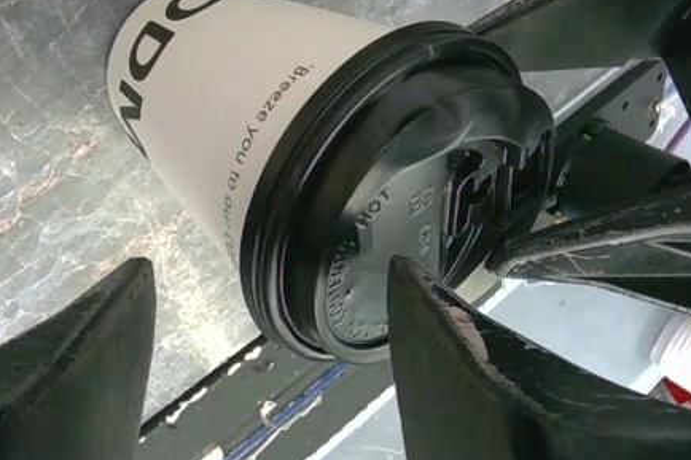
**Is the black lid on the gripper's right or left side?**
right

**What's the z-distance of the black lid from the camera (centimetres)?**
~14 centimeters

